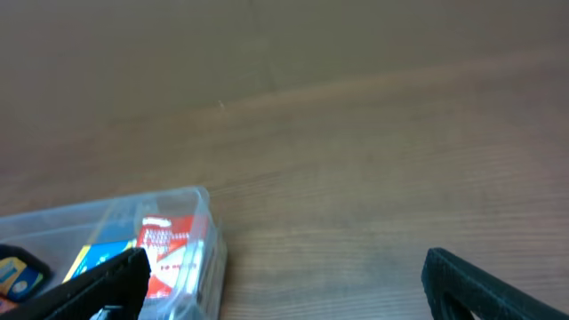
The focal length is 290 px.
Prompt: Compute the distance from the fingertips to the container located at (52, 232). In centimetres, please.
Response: I'd put it at 39.7 cm.

